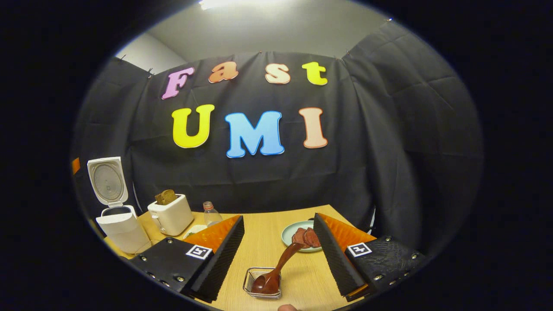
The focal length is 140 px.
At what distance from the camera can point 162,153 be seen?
0.752 meters

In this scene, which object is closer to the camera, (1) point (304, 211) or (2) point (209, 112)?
(1) point (304, 211)

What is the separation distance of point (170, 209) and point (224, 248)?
0.571 m

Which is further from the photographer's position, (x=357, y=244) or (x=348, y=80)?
(x=348, y=80)

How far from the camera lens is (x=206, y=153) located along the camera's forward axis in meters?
0.815

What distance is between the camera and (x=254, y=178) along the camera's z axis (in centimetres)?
84.1

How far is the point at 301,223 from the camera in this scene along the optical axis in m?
0.533

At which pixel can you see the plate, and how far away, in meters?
(289,236), 0.466 meters

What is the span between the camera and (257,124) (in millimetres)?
847

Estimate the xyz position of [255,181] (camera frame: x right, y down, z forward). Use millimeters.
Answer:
(-137, 163, 841)

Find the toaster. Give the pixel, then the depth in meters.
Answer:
[170, 214], 0.413 meters

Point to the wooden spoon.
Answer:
(277,272)

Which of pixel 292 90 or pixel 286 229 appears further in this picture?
pixel 292 90

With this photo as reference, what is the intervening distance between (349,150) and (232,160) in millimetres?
772

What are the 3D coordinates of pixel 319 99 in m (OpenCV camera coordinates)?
(0.299, -0.469, 0.868)

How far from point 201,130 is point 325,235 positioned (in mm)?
931

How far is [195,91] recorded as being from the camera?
2.576ft

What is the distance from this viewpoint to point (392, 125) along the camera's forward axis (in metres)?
0.630

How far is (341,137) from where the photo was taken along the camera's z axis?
2.804 ft

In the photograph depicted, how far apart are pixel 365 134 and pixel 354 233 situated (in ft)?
3.212

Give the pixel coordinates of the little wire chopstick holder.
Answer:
(252, 287)
